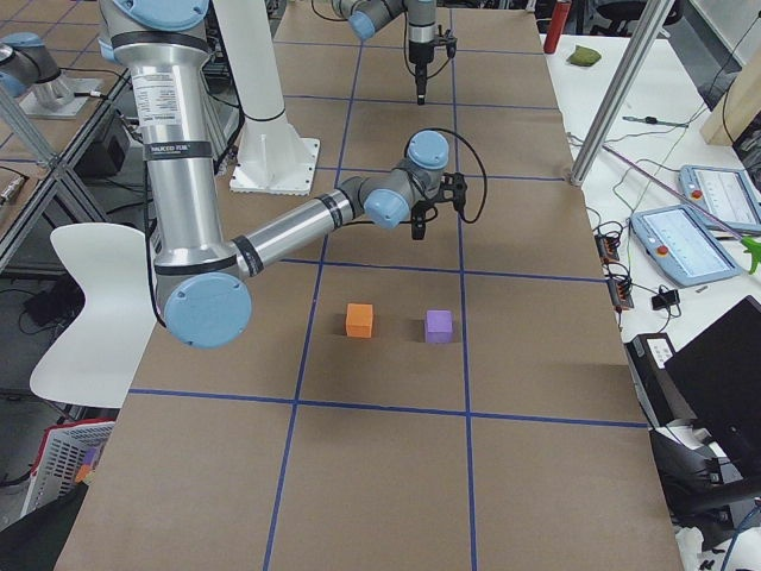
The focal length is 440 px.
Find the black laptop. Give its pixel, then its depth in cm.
(718, 371), 86.6 cm
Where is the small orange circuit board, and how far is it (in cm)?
(608, 246), 137.7 cm
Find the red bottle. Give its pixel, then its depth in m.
(558, 22), 1.983 m
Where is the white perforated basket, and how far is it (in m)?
(69, 451), 1.657 m
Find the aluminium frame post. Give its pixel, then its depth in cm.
(622, 92), 115.4 cm
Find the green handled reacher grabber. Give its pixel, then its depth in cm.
(753, 246), 131.2 cm
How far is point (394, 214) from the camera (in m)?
0.799
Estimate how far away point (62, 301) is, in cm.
197.2
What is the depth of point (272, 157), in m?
1.374
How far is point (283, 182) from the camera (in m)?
1.426
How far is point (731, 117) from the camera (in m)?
1.619
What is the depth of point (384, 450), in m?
0.958
